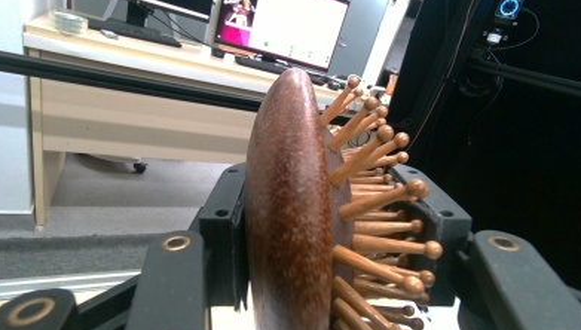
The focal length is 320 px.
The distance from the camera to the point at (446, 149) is one hundred thirty-nine centimetres.
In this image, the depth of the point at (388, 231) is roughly nine centimetres.
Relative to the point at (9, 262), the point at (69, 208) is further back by thirty centimetres.
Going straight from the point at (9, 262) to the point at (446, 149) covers one hundred seventy centimetres.
